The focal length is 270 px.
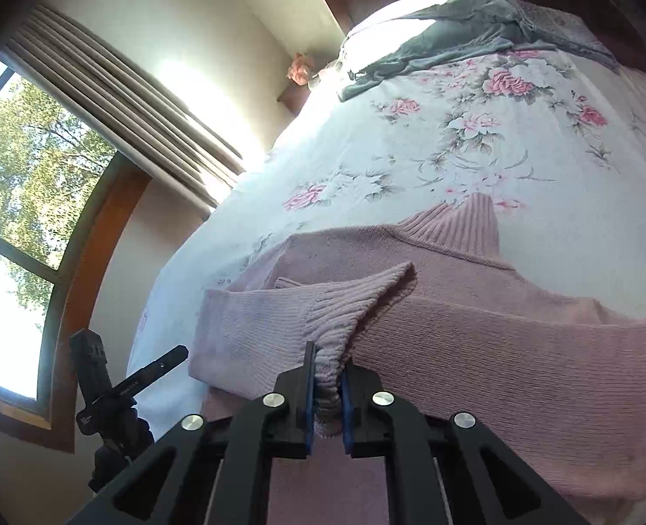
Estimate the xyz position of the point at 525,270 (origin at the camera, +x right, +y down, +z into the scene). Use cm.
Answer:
(23.6, 0.6, 24.2)

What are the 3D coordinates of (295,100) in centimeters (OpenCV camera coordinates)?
(-17.0, -100.4, 140.5)

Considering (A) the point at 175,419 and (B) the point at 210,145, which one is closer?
(A) the point at 175,419

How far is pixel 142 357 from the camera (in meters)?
0.464

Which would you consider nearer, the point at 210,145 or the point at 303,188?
the point at 303,188

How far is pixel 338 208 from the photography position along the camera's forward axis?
42.5 centimetres

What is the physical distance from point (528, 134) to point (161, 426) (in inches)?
34.38

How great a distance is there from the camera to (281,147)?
29.40 inches

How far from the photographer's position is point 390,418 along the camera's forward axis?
0.066m

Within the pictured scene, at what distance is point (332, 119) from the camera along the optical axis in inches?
27.35

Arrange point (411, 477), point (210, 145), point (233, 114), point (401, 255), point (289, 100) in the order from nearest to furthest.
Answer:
point (411, 477) < point (401, 255) < point (210, 145) < point (233, 114) < point (289, 100)

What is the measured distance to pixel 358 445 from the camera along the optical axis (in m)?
0.061

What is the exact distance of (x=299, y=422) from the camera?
6.9cm

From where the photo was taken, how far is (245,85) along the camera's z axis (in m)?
1.229

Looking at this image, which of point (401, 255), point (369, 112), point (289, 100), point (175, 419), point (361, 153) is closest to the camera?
point (401, 255)

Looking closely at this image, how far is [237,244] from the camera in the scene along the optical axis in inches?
19.04

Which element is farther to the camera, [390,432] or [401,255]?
[401,255]

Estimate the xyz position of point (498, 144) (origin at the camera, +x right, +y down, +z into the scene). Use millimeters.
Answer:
(341, -236, 394)

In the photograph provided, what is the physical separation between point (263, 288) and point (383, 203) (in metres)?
0.227

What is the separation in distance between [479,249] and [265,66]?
1.707 meters

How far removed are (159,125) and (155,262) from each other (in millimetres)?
593

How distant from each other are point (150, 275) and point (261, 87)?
1232mm

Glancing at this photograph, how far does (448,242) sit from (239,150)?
3.928 feet
